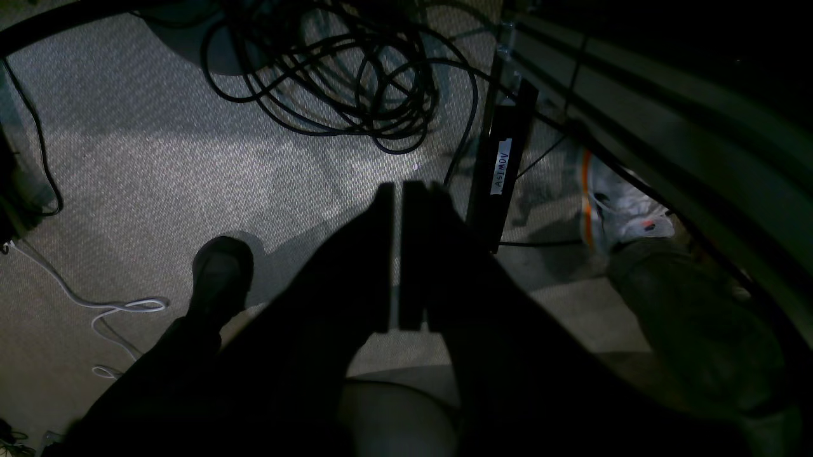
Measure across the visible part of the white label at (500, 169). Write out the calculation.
Physical size ≈ 10.1 cm
Endpoints: (496, 194), (506, 139)
Size in the image = sqrt((506 - 496)^2 + (194 - 139)^2) = 56 px
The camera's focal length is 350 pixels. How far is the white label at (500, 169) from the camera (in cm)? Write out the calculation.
Depth = focal length * physical size / size in the image = 350 * 10.1 / 56 = 63.1 cm
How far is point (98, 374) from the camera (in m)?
1.125
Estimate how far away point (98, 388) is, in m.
1.175
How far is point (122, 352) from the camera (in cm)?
105.6
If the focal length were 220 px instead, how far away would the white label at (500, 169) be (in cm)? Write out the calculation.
Depth = focal length * physical size / size in the image = 220 * 10.1 / 56 = 39.7 cm
